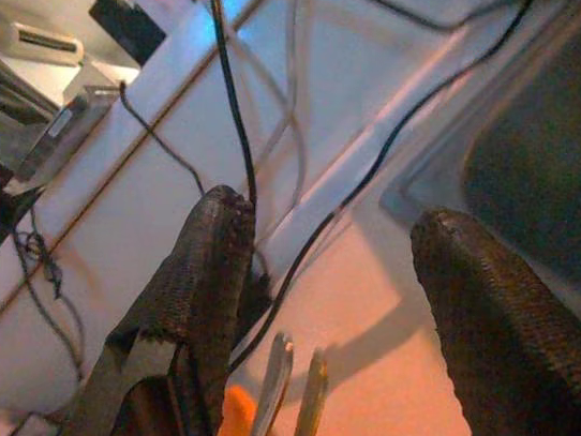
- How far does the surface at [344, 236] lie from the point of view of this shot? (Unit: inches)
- Roughly 15.0 in
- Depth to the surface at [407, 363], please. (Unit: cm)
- Roughly 22.1 cm
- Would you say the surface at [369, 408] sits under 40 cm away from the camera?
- Yes
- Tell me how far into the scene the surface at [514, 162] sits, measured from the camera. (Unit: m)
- Roughly 0.320 m
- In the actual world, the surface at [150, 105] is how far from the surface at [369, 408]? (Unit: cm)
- Roughly 30.3 cm
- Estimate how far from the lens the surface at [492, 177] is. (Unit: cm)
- Roughly 31.1 cm
